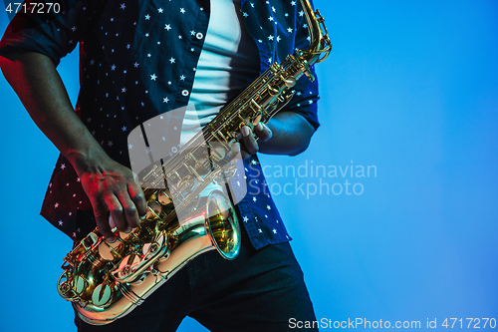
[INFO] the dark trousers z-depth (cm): 83.7
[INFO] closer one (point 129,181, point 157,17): point 129,181
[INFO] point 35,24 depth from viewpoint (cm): 79.4
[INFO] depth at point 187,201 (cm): 84.3
